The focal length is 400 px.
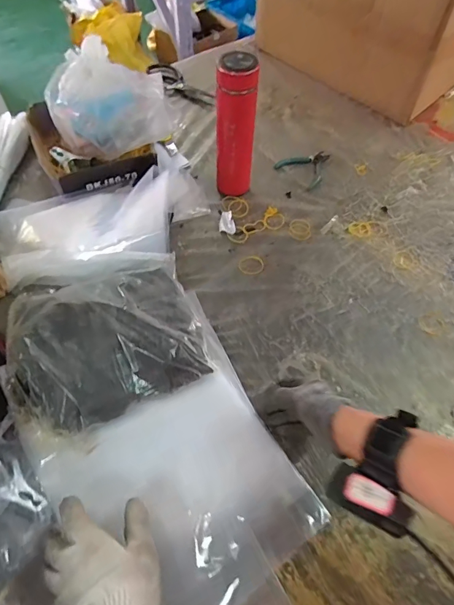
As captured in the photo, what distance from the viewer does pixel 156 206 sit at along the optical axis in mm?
658

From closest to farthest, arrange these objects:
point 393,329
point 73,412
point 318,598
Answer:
point 318,598 → point 73,412 → point 393,329

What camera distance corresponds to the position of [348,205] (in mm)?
752

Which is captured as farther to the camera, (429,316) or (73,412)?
(429,316)

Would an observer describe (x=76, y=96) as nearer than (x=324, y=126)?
Yes

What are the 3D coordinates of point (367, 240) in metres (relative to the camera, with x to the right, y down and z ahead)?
(0.251, -0.111, 0.713)

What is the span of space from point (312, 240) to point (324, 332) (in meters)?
0.19

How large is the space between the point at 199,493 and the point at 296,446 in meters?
0.13

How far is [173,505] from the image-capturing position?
1.542 feet

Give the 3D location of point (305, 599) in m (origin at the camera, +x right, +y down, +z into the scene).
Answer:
(0.084, 0.319, 0.427)

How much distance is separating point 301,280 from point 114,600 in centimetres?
48.7

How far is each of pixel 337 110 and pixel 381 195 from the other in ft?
0.97

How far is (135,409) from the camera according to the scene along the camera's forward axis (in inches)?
20.66

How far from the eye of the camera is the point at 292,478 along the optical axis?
0.49 m

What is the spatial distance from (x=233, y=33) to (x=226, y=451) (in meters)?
2.44

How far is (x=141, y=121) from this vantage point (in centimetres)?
69.7

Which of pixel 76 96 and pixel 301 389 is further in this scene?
pixel 76 96

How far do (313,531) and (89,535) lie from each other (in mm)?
249

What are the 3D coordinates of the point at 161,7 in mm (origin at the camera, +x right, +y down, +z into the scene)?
(-328, -1480, 2000)

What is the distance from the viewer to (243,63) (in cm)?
58.5

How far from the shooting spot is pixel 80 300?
548mm

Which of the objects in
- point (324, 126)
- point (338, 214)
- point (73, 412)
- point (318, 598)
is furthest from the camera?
point (324, 126)

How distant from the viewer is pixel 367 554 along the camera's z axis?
1.478 ft
